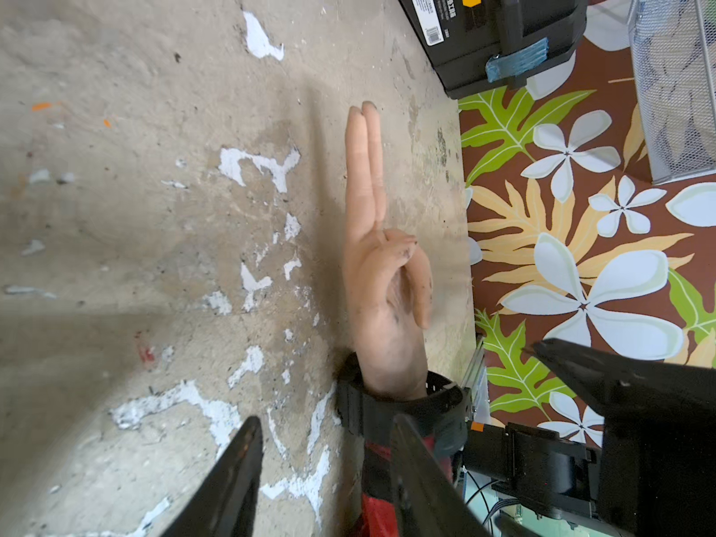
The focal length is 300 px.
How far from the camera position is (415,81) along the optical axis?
391mm

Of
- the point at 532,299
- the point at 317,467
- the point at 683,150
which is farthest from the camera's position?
the point at 532,299

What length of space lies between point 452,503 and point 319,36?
0.832 ft

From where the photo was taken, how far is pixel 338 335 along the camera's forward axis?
22.1 centimetres

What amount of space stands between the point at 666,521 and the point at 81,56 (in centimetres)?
30.3

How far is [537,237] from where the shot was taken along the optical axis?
0.656 metres

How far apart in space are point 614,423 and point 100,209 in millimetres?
270

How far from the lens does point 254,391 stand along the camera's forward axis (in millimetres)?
151

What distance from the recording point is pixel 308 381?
189mm

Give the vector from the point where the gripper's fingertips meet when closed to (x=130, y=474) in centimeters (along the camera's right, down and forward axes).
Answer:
(-7.2, 2.0, 0.6)

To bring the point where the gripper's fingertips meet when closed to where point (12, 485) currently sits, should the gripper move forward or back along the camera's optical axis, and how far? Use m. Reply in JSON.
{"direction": "back", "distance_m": 0.020}

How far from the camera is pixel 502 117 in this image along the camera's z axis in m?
0.653

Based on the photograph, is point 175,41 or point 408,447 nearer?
point 408,447

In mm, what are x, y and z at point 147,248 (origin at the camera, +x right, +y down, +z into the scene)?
(-81, -7, 108)

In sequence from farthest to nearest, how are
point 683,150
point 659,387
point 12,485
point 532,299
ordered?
1. point 532,299
2. point 683,150
3. point 659,387
4. point 12,485

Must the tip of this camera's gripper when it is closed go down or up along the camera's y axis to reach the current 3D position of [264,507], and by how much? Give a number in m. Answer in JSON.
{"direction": "down", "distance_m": 0.068}

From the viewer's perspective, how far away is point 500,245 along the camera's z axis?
2.265 ft

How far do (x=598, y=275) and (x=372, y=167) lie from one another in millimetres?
620

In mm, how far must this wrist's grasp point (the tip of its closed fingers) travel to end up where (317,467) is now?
123

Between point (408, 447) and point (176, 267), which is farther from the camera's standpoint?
point (176, 267)

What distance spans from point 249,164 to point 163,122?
0.145ft

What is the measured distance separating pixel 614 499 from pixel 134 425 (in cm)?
23.2

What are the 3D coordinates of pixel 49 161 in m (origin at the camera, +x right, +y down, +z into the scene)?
(-0.096, -0.031, 0.084)

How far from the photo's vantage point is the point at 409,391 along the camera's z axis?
198 millimetres

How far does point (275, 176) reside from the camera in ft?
0.556

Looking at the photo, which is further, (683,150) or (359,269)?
(683,150)

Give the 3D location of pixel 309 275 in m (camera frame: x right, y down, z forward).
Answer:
(-0.032, 0.004, 0.193)
